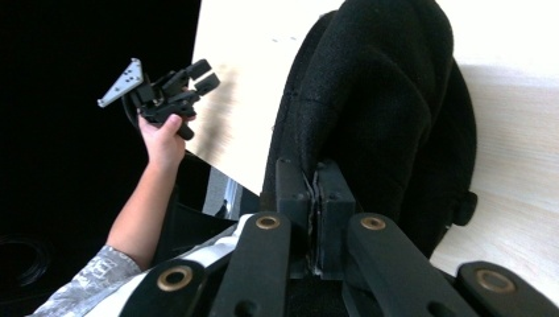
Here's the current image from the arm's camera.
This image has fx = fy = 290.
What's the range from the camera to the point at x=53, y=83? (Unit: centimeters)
102.7 centimeters
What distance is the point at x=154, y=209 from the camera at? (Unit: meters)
0.521 meters
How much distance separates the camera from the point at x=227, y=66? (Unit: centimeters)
54.5 centimeters
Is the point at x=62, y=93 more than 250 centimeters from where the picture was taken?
No
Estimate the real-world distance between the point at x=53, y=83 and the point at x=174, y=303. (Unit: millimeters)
1294 millimeters
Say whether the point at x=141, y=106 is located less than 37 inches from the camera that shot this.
Yes
